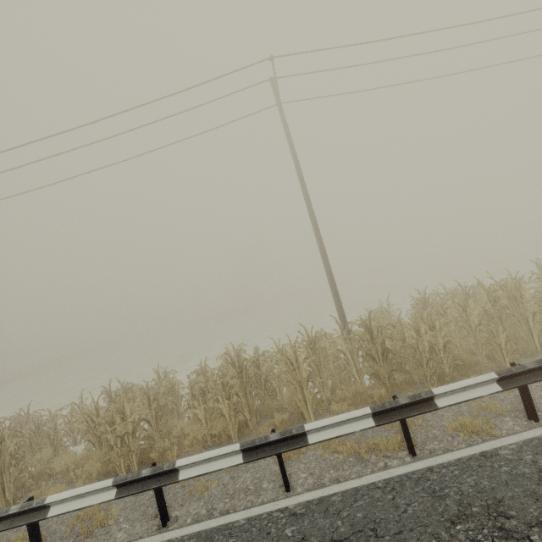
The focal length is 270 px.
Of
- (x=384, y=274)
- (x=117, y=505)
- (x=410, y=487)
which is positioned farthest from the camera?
(x=384, y=274)

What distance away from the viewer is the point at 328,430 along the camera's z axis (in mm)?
4129

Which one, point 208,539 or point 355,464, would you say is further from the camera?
point 355,464

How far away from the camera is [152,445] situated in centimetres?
639

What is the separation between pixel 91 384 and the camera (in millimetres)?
25078

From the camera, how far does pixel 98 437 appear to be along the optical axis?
6418 mm

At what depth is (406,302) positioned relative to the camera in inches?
810

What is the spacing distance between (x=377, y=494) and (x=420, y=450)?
124 cm

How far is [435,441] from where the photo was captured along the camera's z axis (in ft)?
14.6

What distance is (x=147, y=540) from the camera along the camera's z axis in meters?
3.86

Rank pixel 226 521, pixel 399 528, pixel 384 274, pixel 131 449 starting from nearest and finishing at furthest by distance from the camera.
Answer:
pixel 399 528 < pixel 226 521 < pixel 131 449 < pixel 384 274

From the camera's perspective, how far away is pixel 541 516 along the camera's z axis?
8.88 feet

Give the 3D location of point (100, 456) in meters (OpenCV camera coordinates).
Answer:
(-3.76, 4.10, 5.98)

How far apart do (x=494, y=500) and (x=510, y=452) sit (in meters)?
0.96

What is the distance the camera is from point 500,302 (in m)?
6.96

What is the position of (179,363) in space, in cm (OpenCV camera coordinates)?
(-761, 775, 2266)

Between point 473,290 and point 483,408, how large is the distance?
598cm

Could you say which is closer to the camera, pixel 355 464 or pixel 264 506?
pixel 264 506

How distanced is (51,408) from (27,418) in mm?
12759

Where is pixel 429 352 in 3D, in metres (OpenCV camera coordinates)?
(3.66, 1.88, 6.25)

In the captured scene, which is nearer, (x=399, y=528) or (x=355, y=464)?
(x=399, y=528)

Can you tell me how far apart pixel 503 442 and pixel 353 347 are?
3749mm
